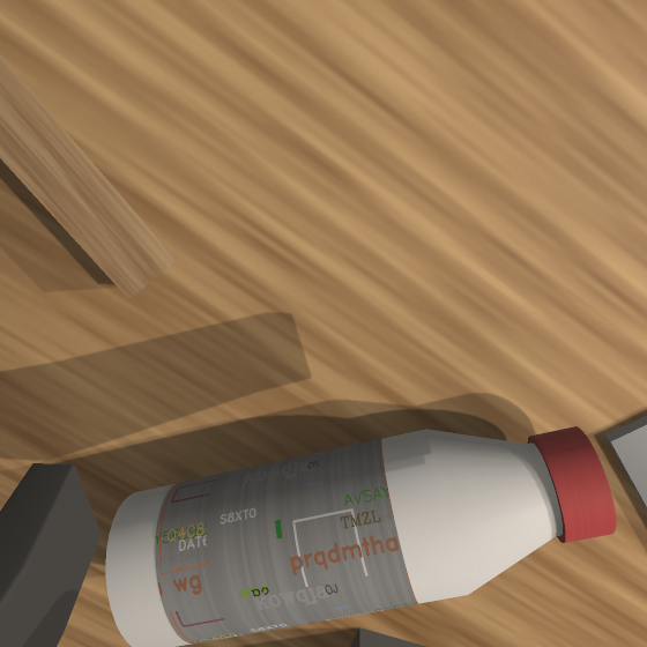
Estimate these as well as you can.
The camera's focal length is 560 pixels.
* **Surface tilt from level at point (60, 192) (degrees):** 0
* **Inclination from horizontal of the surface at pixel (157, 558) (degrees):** 43
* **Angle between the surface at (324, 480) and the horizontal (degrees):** 74
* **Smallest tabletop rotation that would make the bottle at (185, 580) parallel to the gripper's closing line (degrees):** 17
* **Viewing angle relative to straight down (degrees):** 21
